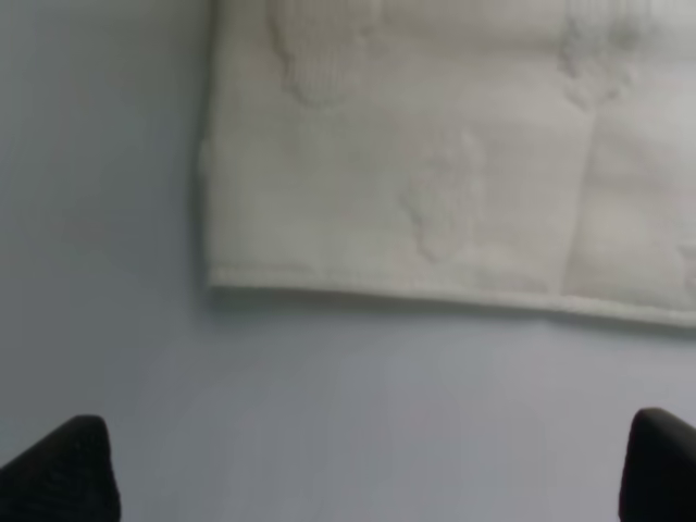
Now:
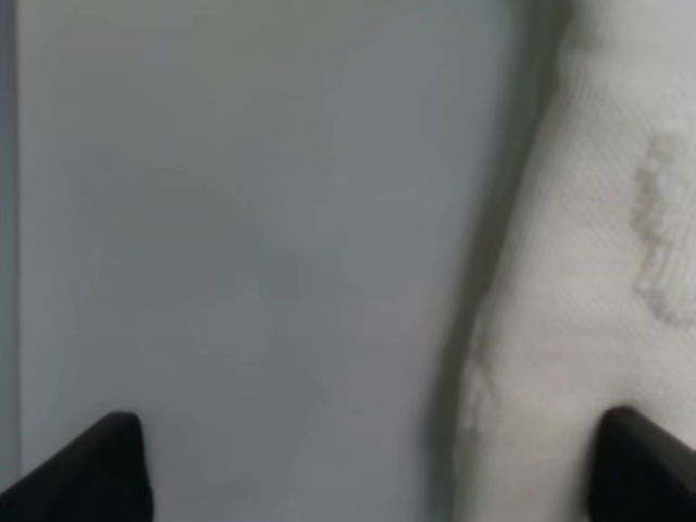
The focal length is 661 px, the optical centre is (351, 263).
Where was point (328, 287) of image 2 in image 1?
[135, 105]
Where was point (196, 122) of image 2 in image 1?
[56, 16]
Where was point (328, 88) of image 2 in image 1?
out of view
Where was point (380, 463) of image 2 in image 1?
[176, 215]
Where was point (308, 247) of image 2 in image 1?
[121, 82]
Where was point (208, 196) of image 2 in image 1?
[64, 56]
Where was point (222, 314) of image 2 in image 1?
[76, 126]
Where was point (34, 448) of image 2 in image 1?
out of view
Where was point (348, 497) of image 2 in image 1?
[159, 240]
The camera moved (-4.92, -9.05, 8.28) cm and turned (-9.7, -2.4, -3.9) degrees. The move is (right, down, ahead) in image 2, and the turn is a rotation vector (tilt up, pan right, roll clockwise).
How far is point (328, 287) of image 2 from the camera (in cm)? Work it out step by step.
Same point in image 1: (135, 105)
Lens distortion: small
Without the rotation = (135, 105) rotated by (9.7, 2.4, 3.9) degrees = (169, -31)
Shift in y = -31 − 287 = -318 px
Pixels from centre = -31 − 263 = -294 px
Depth = (focal length × move down − pixels from centre × move ahead) / shift = (661 × (-9.05) − (-294) × 8.28) / (-318) = (-5982.05 − (-2434.32)) / (-318) = -3547.73 / (-318) = 11.2 cm
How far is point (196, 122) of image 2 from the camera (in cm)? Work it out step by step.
Same point in image 1: (56, 16)
Lens distortion: small
Without the rotation = (56, 16) rotated by (9.7, 2.4, 3.9) degrees = (88, -136)
Shift in y = -136 − 122 = -258 px
Pixels from centre = -136 − 263 = -399 px
Depth = (focal length × move down − pixels from centre × move ahead) / shift = (661 × (-9.05) − (-399) × 8.28) / (-258) = (-5982.05 − (-3303.72)) / (-258) = -2678.33 / (-258) = 10.4 cm
